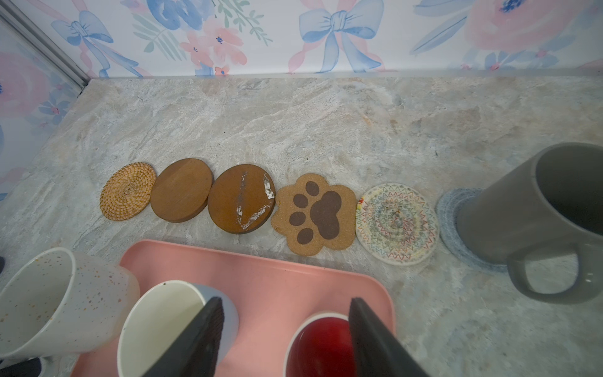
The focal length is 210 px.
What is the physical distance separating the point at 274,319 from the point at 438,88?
45.3cm

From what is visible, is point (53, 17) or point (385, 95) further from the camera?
point (53, 17)

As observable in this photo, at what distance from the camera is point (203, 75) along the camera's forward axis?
50.6 cm

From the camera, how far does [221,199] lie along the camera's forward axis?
1.122 ft

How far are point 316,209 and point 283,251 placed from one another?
0.249 feet

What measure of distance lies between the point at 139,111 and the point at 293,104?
349 millimetres

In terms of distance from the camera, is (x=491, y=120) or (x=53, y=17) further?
(x=53, y=17)

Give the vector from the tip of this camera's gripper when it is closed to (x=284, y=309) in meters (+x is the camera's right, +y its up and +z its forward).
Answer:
(-0.005, -0.093, 0.174)

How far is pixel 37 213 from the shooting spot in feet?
1.30

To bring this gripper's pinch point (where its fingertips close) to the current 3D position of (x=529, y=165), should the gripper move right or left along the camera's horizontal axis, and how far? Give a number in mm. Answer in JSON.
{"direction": "right", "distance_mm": 209}

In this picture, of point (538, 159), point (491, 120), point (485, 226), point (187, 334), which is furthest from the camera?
point (491, 120)

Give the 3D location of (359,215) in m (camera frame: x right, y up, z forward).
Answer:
(0.103, -0.036, 0.304)

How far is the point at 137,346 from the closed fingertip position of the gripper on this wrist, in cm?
18.5

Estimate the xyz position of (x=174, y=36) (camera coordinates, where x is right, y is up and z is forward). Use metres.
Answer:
(-0.240, 0.301, 0.449)

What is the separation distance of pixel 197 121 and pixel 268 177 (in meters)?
0.21

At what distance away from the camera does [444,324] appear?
241 millimetres

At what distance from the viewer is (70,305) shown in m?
0.20

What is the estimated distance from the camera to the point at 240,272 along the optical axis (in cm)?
29.7

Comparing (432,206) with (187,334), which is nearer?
(187,334)

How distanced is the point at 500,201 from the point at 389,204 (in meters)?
0.12

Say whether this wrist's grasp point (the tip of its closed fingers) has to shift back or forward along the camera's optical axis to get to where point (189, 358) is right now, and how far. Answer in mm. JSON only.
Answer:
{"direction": "back", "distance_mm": 31}

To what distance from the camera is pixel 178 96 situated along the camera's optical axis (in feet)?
1.58

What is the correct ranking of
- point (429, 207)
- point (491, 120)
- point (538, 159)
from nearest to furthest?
point (538, 159) → point (429, 207) → point (491, 120)

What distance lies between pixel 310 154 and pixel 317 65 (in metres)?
0.20

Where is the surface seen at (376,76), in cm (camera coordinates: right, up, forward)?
(17.7, 20.8, 42.1)

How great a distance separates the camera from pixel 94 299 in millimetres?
216

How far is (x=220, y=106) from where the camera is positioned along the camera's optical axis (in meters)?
0.45
